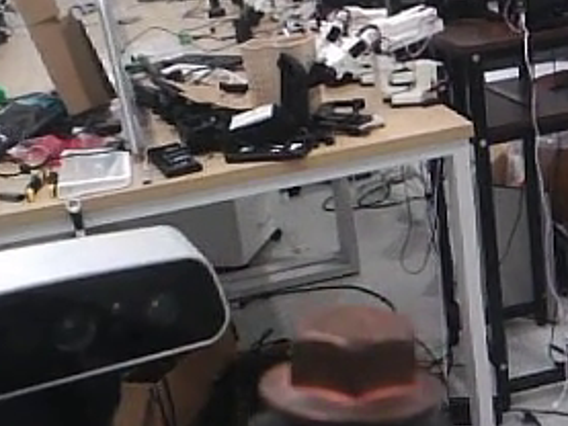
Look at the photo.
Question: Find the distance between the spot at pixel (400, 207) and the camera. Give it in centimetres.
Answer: Looks like 346.4 centimetres.

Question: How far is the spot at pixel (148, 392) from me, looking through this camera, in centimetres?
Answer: 205.6 centimetres from the camera.

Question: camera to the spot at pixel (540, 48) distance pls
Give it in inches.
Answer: Depth: 78.8 inches.

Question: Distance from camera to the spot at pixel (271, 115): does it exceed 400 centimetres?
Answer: No

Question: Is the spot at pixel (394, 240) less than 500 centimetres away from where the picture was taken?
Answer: Yes

